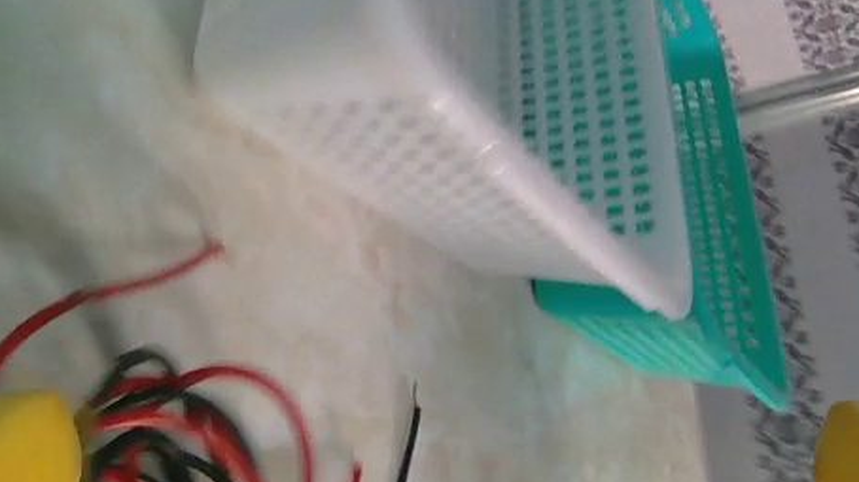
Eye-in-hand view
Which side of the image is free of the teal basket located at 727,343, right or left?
left
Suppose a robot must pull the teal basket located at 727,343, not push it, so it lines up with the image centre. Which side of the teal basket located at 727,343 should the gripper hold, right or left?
left
